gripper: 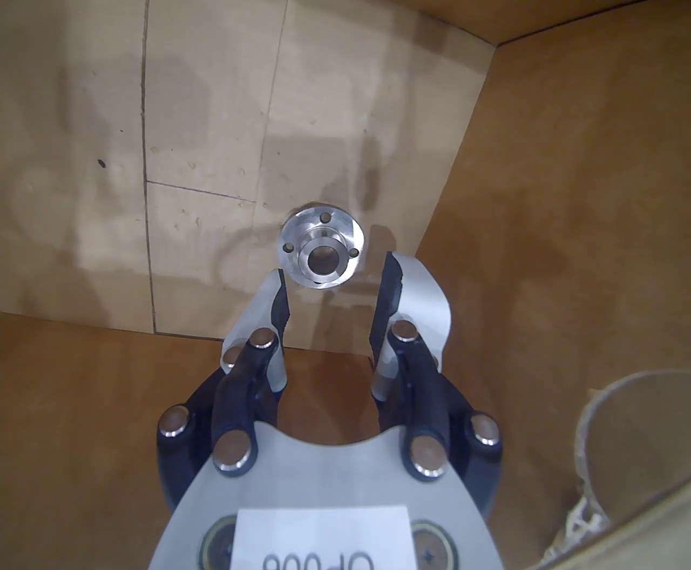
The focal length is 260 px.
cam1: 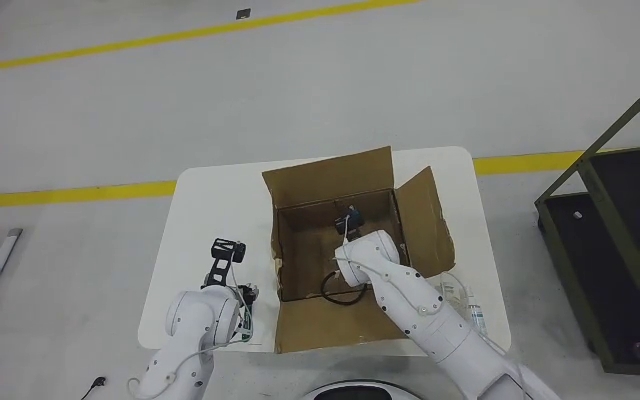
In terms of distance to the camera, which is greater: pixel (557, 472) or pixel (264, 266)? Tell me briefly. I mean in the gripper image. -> Pixel (264, 266) is the more distant one.
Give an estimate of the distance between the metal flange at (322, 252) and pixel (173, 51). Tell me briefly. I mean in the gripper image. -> It's about 5.0 inches.
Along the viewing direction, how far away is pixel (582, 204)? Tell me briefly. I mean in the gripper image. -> I'd say 3.2 inches.
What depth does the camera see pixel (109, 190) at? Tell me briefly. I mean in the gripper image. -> It's about 5.6 inches away.
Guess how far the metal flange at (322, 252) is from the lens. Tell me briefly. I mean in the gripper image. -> Approximately 6.6 inches.
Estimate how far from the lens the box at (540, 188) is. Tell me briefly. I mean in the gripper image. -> I'd say 3.9 inches.
